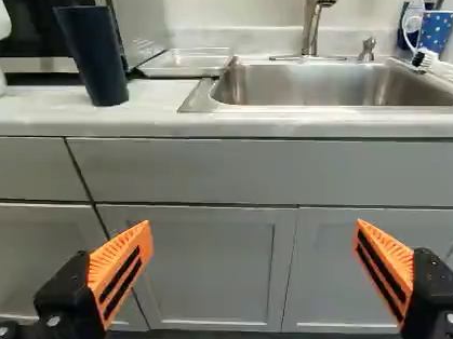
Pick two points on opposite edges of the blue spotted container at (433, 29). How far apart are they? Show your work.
Real span ≈ 8.3 cm
Opposite edges: (421, 27), (451, 33)
Apparent span = √((451 - 421)² + (33 - 27)²) = 31 px
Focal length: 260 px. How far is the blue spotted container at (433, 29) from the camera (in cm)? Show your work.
Distance = focal length · real span / apparent span = 260 · 8.3 / 31 = 69.6 cm
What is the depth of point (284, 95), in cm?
81.0
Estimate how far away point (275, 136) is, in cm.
43.9
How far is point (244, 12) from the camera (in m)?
0.831
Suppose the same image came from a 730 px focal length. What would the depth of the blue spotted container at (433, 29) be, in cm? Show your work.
Distance = focal length · real span / apparent span = 730 · 8.3 / 31 = 195.5 cm
